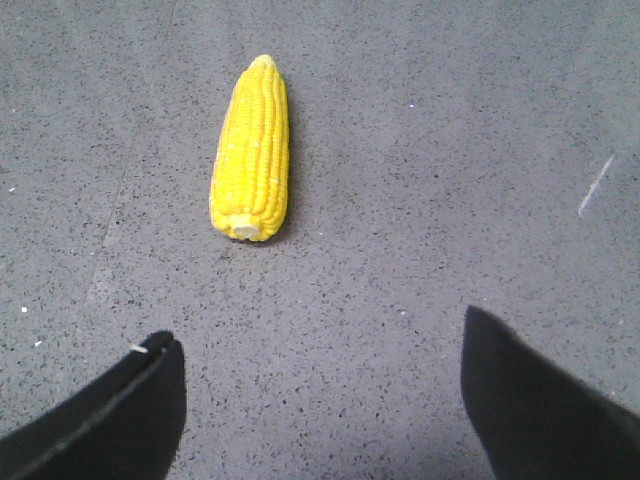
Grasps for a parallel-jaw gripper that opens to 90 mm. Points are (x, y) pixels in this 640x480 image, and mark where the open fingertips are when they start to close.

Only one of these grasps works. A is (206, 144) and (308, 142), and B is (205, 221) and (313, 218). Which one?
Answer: A

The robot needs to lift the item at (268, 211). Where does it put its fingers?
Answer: [[213, 142], [302, 142]]

